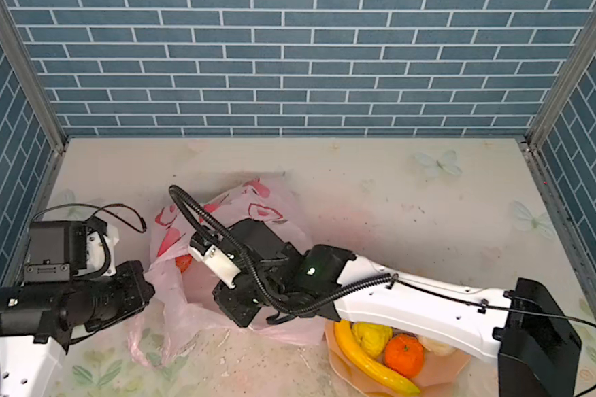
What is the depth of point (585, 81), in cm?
109.5
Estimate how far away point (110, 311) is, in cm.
64.0
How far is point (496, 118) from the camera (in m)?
1.23
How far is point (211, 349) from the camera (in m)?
0.90
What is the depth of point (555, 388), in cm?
46.9
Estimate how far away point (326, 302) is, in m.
0.56
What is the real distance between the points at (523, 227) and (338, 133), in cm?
47.4
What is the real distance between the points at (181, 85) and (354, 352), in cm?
69.0
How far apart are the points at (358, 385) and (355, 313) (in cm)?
33.1
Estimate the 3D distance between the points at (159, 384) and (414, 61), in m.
0.83
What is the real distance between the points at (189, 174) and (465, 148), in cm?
67.7
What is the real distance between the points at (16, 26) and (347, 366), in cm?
92.7
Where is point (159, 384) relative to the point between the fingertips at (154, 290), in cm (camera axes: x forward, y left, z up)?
9.9, 1.5, -18.2
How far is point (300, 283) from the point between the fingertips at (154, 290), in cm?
28.2
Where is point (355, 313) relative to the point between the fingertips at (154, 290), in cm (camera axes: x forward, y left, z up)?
-20.5, -27.5, 1.8
